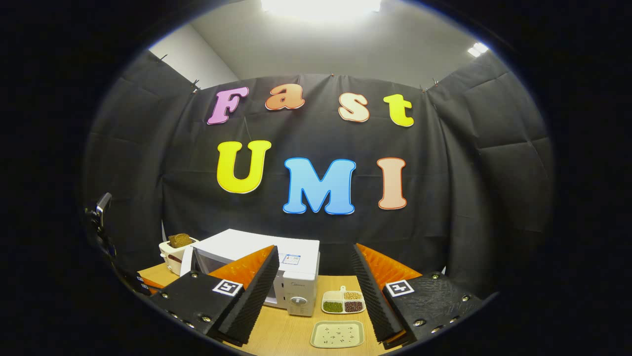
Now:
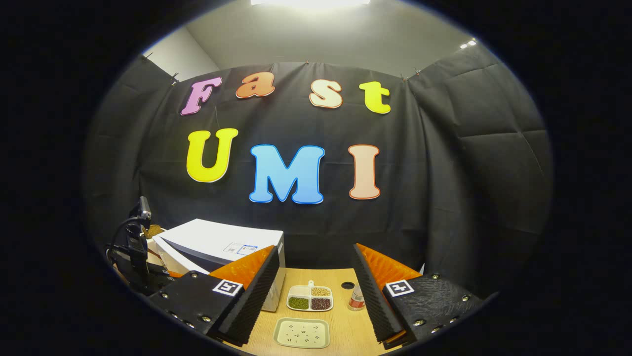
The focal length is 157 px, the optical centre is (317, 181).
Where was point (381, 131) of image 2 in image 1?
[406, 143]
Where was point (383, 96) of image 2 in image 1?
[406, 108]
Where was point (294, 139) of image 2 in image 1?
[326, 152]
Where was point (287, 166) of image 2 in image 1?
[321, 178]
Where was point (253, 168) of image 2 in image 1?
[287, 180]
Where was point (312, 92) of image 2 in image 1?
[340, 105]
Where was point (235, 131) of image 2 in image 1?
[268, 144]
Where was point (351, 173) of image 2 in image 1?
[380, 185]
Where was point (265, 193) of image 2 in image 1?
[299, 204]
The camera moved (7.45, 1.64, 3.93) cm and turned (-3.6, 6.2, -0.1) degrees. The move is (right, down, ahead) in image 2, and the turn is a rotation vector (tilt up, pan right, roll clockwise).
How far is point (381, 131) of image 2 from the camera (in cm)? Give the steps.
Same point in image 1: (406, 143)
Lens distortion: too large to triangulate
Estimated depth ≈ 74.3 cm
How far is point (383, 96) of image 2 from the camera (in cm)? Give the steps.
Same point in image 1: (406, 108)
Lens distortion: too large to triangulate
Estimated depth ≈ 74.5 cm
